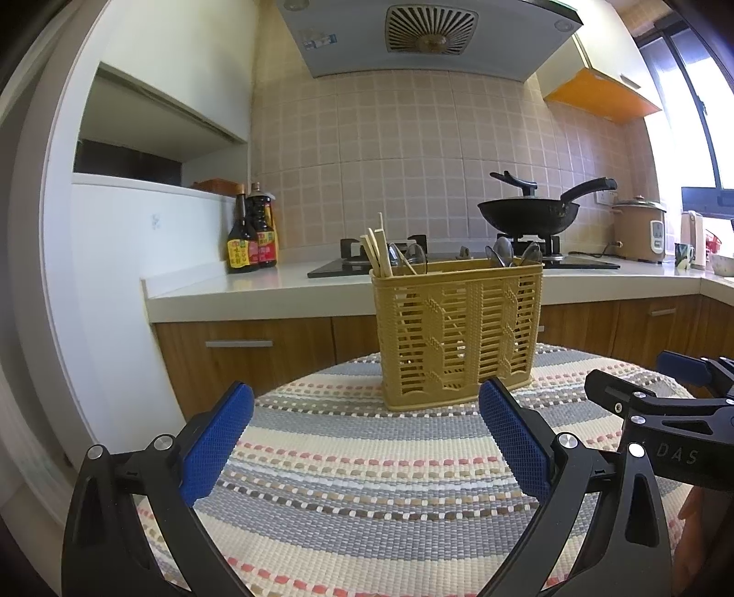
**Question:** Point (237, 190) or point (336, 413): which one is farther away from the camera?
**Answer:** point (237, 190)

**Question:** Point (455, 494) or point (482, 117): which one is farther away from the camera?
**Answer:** point (482, 117)

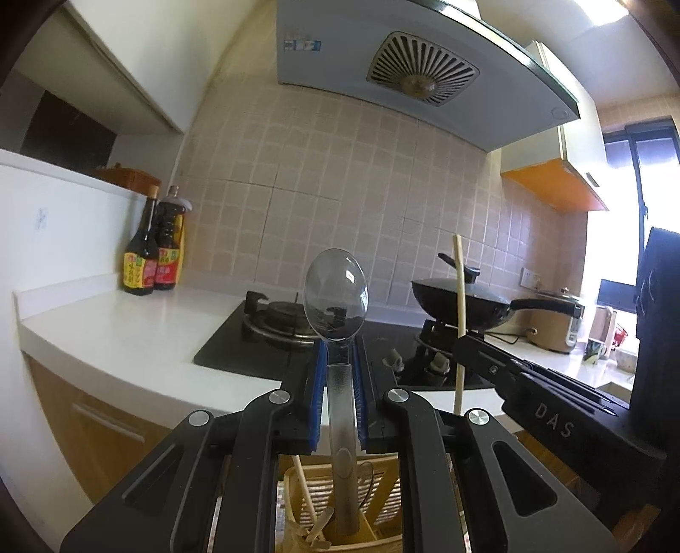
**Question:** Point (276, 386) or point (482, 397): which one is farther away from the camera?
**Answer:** point (482, 397)

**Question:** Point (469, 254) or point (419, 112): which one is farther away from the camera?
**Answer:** point (469, 254)

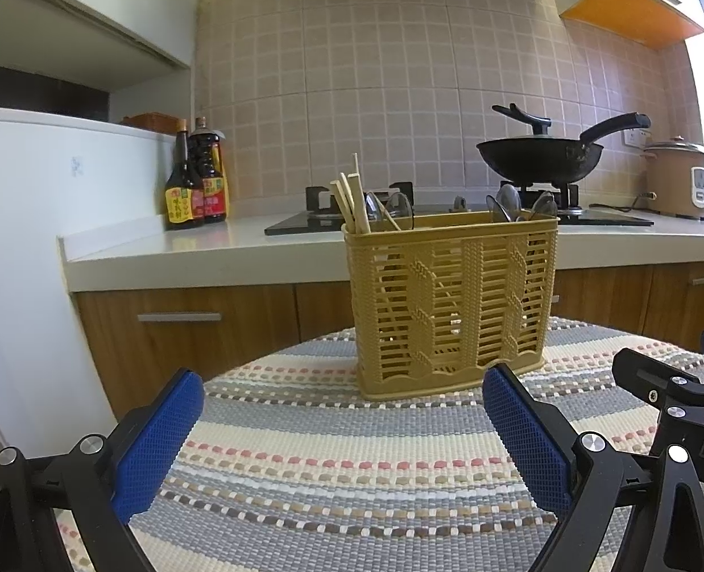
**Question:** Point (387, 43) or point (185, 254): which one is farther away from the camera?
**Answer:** point (387, 43)

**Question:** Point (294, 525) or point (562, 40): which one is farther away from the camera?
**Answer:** point (562, 40)

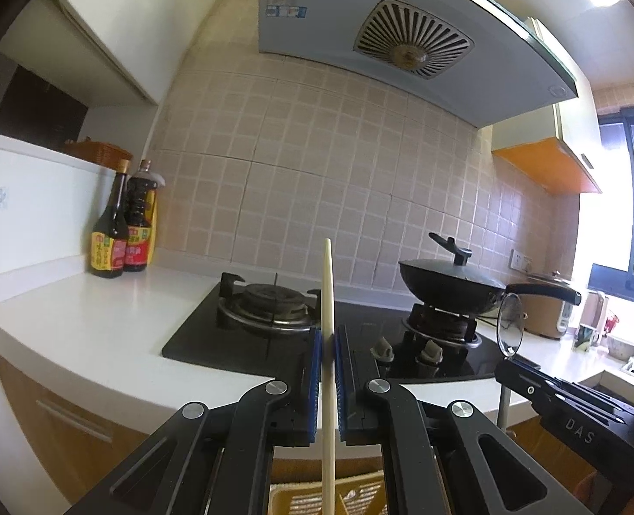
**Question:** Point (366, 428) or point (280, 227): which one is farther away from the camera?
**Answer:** point (280, 227)

